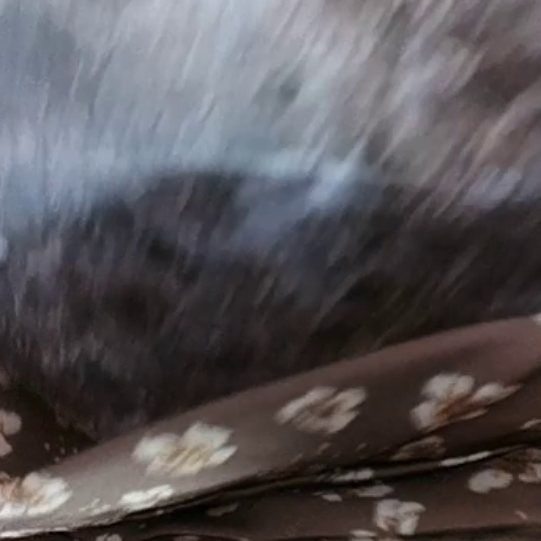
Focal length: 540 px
Query: The fabric seen at (494, 477): left or right of the hand?
Result: right
Query: vertical offset, wrist-cam image, gripper line to the fabric seen at (494, 477)
Result: 2.3 cm up
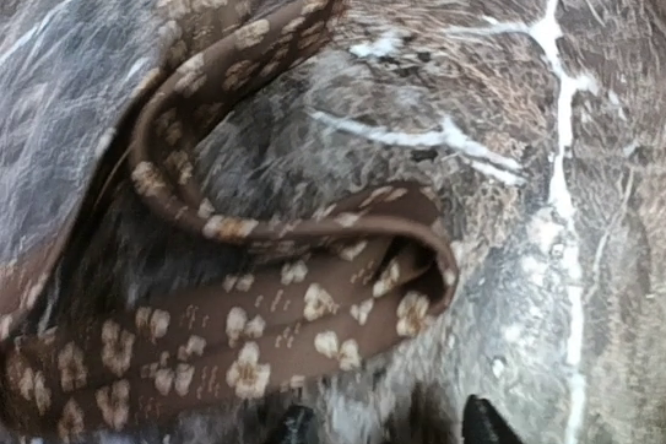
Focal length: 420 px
Query: vertical offset, wrist-cam image, gripper line to the brown fabric necktie seen at (359, 275)
Result: 2.2 cm up
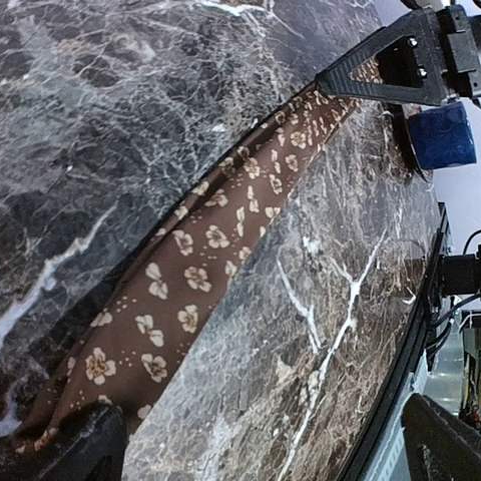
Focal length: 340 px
Query: vertical offset, wrist-cam image, gripper line to the fabric seen at (132, 348)
Result: 1.1 cm up
